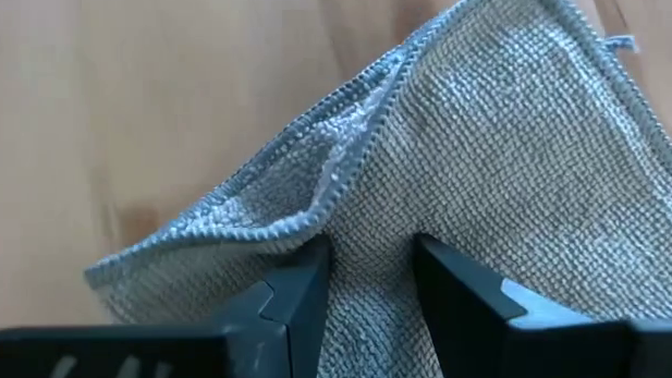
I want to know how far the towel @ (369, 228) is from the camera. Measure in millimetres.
approximately 102 mm
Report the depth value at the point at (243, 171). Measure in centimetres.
approximately 10.4 cm
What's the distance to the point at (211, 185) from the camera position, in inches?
approximately 4.3 in
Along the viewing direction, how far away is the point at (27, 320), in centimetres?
approximately 10.4 cm
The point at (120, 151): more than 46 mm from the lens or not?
yes
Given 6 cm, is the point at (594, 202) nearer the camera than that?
no
